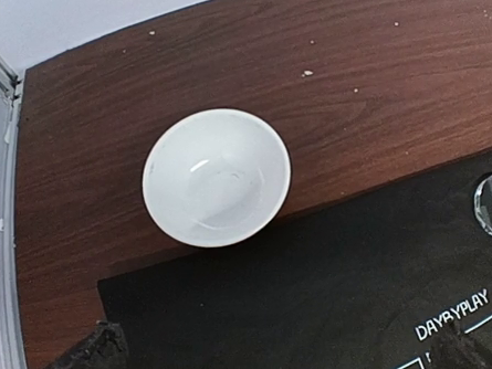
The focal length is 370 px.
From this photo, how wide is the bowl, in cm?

~11.7cm

